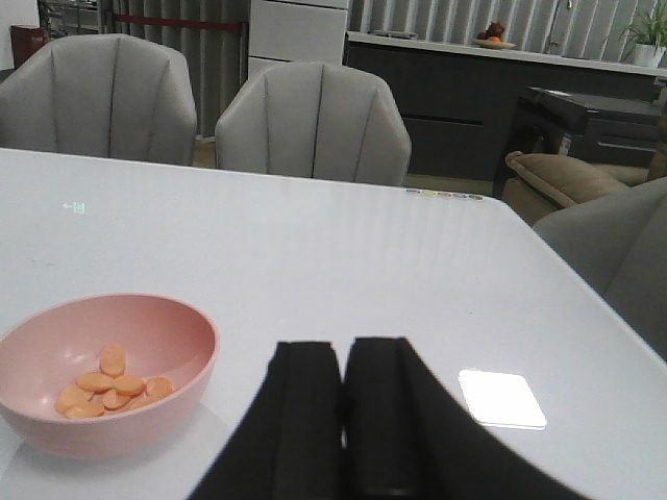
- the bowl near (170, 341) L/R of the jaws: Left
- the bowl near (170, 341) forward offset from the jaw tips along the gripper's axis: 9.5in
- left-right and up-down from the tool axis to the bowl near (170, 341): Left: 5.0in and down: 5.5in
